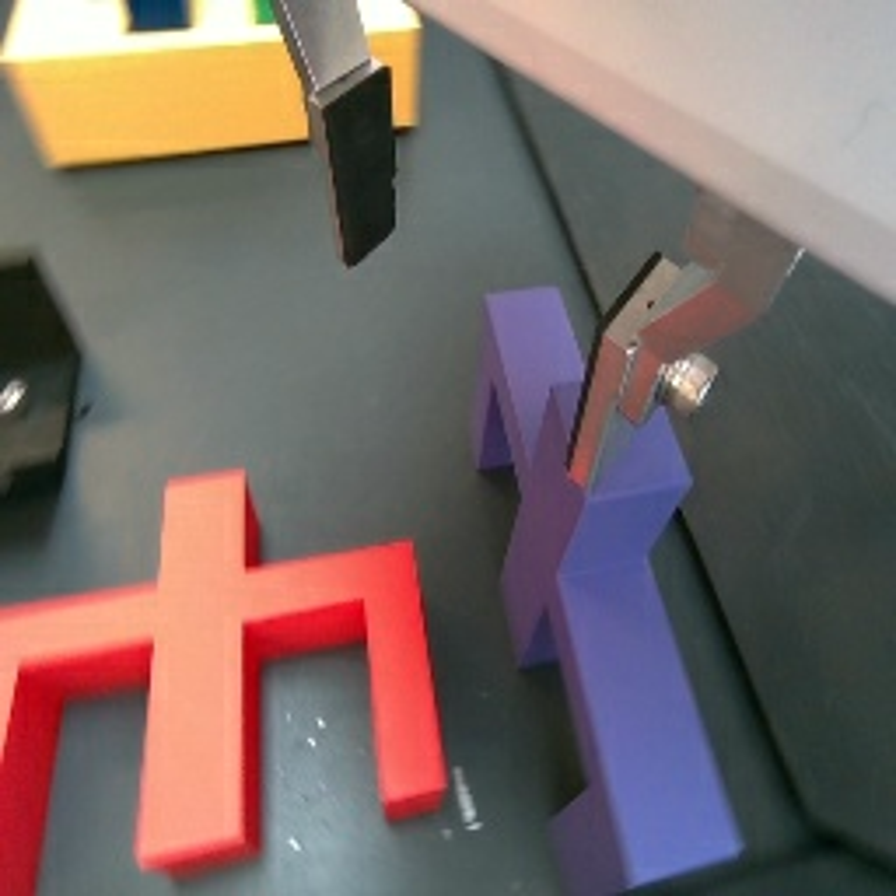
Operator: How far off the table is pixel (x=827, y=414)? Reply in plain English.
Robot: It's 5.7 centimetres up.
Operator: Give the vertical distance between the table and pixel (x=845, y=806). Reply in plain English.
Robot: It's 1.8 centimetres up.
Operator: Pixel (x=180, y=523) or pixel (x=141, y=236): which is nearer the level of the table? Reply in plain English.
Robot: Pixel (x=141, y=236) is lower.
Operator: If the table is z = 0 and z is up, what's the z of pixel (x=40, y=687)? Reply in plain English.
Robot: It's 1.7 centimetres up.
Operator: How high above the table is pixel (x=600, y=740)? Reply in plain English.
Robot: It's 6.8 centimetres up.
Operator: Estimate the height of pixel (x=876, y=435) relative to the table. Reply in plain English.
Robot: It's 6.4 centimetres up.
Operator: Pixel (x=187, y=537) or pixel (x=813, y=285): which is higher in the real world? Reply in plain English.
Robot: Pixel (x=813, y=285) is higher.
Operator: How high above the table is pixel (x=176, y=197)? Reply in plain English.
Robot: Its height is 0.0 centimetres.
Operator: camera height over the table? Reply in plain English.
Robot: The camera is at 21.9 centimetres.
